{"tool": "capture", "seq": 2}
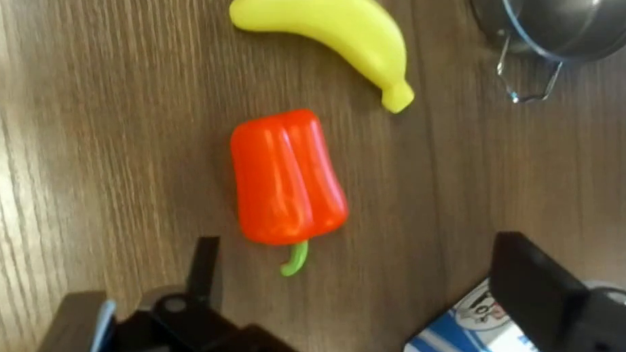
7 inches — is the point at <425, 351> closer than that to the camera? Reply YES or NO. NO
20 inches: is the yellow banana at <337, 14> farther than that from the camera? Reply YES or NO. NO
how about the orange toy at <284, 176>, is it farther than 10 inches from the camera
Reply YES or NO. NO
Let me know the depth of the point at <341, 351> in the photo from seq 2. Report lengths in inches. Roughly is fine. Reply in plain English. The point at <341, 351> in the photo from seq 2 lies at roughly 11 inches from the camera.
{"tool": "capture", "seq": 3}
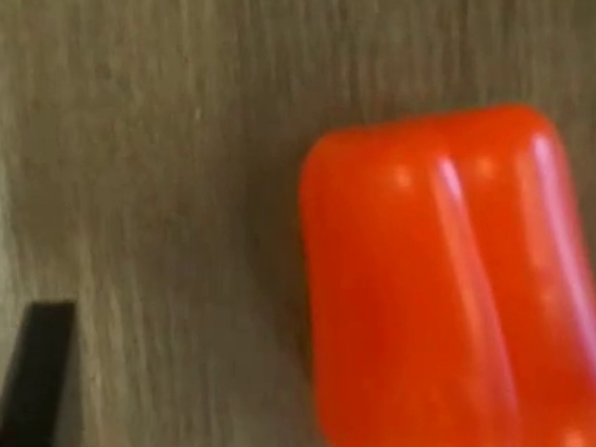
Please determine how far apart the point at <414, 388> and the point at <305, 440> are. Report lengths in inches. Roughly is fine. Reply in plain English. From the point at <414, 388> to the point at <305, 440> it is 2 inches.
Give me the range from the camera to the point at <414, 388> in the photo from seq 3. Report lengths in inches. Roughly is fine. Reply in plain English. The depth of the point at <414, 388> in the photo from seq 3 is 7 inches.
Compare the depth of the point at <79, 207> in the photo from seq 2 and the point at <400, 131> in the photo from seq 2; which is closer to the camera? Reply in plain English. Weighing the point at <79, 207> in the photo from seq 2 against the point at <400, 131> in the photo from seq 2 for camera distance, the nearer is the point at <79, 207> in the photo from seq 2.
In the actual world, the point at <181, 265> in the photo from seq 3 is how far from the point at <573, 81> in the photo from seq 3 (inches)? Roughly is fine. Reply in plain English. The distance from the point at <181, 265> in the photo from seq 3 to the point at <573, 81> in the photo from seq 3 is 3 inches.
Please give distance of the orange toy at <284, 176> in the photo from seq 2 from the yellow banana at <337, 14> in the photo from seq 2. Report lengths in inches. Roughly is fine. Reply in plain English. The direct distance between the orange toy at <284, 176> in the photo from seq 2 and the yellow banana at <337, 14> in the photo from seq 2 works out to 3 inches.
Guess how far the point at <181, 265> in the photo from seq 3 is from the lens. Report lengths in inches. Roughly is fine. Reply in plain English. From the lens, the point at <181, 265> in the photo from seq 3 is about 8 inches away.
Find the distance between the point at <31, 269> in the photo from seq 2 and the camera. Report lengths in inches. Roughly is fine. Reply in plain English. Along the camera's viewing axis, the point at <31, 269> in the photo from seq 2 is 9 inches out.
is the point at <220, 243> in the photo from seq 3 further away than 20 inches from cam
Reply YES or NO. NO
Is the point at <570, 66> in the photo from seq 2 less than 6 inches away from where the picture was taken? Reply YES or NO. NO
